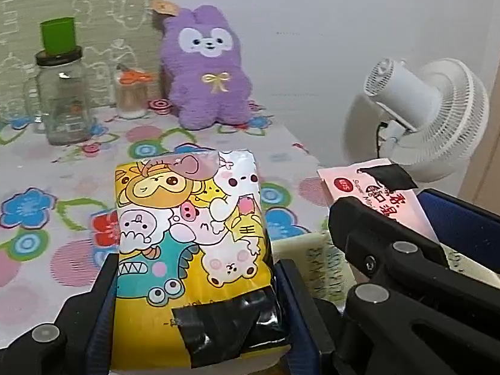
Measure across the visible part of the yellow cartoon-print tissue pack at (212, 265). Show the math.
Real size ≈ 4.4 cm
Edges: (118, 273), (269, 261)
Apparent size = √((269 − 118)² + (273 − 261)²) = 151 px
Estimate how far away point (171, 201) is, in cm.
11.7
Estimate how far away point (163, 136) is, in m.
0.562
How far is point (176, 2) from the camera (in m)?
0.615
